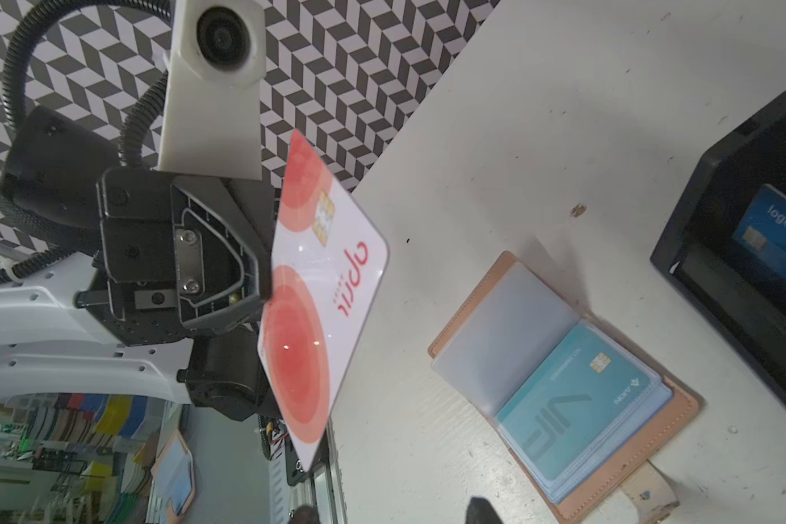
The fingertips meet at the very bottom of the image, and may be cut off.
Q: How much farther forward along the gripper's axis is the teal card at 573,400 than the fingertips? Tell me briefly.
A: Still 5.3 inches.
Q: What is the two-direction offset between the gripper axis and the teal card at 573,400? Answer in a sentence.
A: The gripper should go 5.4 inches right and 2.9 inches down.
